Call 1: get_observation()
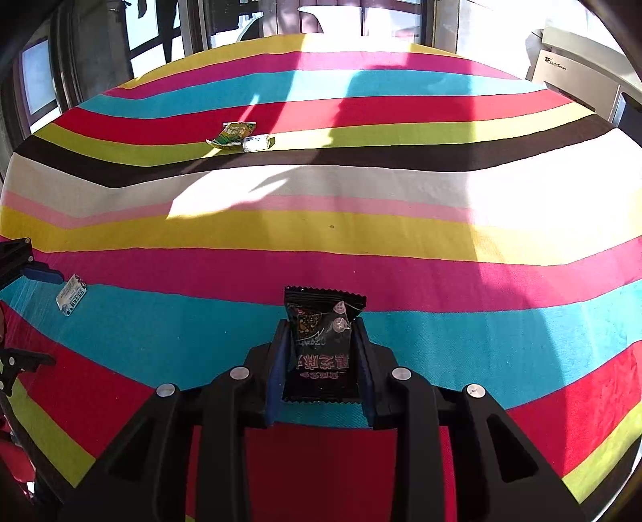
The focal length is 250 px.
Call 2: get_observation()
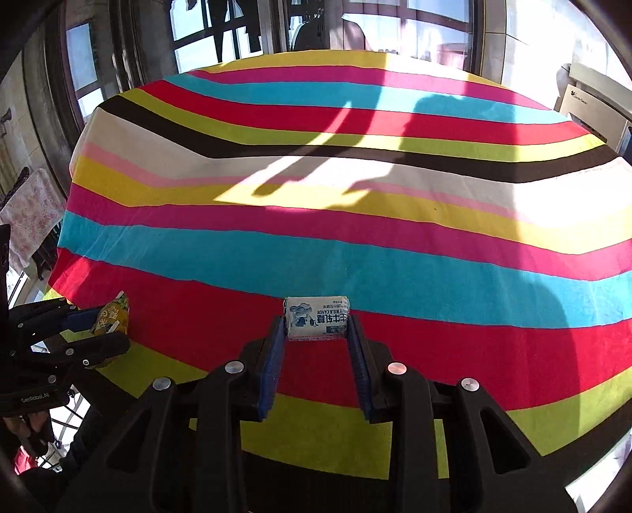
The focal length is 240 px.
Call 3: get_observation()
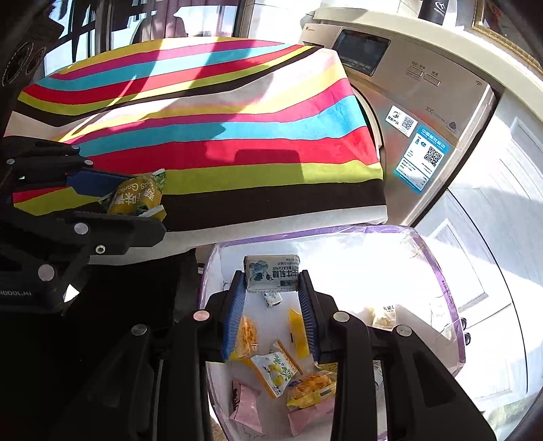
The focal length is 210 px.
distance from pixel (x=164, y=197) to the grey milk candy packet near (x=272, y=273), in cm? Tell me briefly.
Roughly 14 cm in a straight line.
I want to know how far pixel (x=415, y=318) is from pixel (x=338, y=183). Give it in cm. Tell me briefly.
Best guess: 26 cm.
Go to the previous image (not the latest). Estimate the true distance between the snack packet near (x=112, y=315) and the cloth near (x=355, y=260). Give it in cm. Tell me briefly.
Estimated: 20 cm.
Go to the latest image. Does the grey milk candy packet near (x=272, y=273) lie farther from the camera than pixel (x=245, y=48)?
no
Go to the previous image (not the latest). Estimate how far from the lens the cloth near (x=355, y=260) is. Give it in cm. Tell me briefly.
19 cm.
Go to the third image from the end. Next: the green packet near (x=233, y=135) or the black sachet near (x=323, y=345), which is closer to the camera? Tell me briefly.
The black sachet, by the look of it.
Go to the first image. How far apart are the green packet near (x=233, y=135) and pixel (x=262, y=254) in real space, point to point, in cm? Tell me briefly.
Just about 23 cm.
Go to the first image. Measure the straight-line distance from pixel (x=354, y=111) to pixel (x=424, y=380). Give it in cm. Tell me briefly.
Around 34 cm, point to point.
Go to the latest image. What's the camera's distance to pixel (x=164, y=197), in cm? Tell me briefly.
Maybe 19 cm.
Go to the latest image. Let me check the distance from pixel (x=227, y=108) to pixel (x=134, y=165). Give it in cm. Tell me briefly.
Just about 24 cm.
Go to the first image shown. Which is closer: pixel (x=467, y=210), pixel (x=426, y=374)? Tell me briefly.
Looks like pixel (x=426, y=374).
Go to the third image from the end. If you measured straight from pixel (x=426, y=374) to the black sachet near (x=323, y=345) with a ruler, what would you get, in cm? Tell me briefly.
Just about 6 cm.
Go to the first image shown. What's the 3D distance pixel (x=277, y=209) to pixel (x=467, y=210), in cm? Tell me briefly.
Around 17 cm, point to point.
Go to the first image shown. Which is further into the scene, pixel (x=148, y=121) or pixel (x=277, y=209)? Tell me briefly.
Looks like pixel (x=148, y=121).
